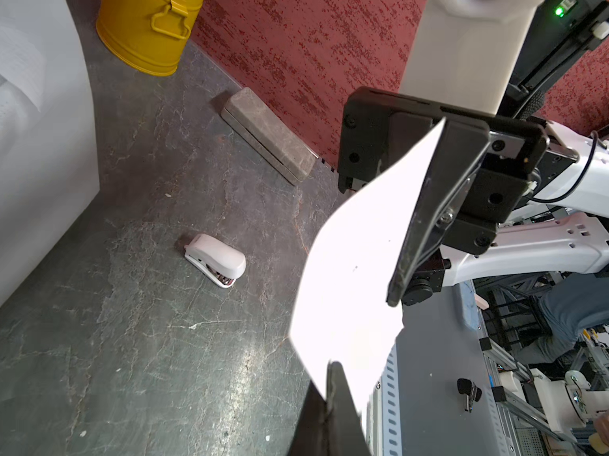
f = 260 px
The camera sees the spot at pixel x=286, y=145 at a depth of 17 in.
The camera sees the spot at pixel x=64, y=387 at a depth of 8 in.
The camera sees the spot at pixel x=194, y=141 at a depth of 15 in.
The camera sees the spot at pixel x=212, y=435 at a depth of 10 in.
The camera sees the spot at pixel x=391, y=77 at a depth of 20 in.
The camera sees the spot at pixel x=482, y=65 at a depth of 4 in.
